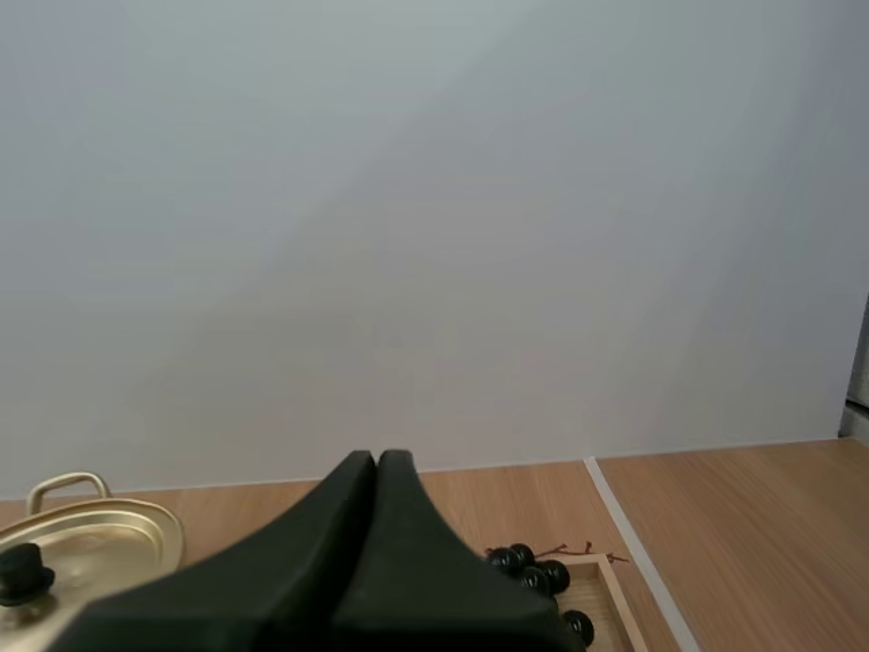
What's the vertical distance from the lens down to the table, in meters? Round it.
0.31 metres.
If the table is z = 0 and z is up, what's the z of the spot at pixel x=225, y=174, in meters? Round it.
0.30 metres.
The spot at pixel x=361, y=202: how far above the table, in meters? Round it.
0.27 metres.
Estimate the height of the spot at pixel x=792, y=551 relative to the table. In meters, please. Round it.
0.00 metres.
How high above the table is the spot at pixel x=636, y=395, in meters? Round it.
0.07 metres.
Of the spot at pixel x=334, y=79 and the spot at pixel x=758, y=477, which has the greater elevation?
The spot at pixel x=334, y=79.
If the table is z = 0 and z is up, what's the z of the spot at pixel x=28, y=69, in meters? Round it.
0.38 metres.
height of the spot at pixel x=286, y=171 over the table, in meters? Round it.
0.29 metres.
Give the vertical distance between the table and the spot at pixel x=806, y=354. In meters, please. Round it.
0.09 metres.
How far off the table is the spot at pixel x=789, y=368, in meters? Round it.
0.08 metres.
